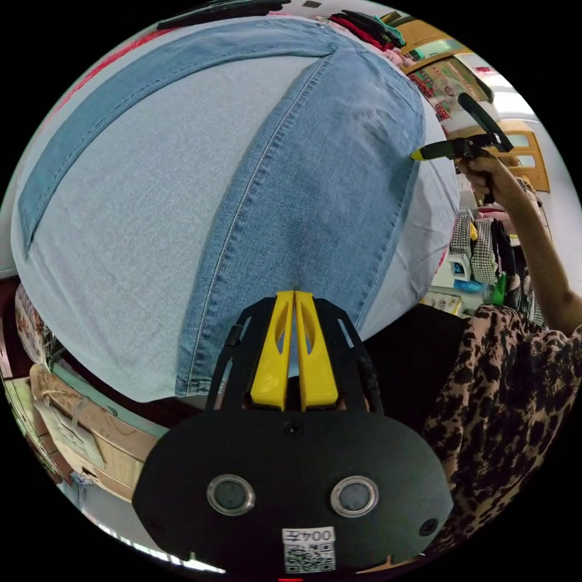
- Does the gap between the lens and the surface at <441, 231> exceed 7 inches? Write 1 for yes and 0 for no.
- 1
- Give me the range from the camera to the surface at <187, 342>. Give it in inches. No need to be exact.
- 6 inches
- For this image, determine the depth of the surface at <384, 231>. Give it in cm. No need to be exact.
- 19 centimetres
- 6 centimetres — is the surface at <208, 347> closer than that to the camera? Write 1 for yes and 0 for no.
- 0
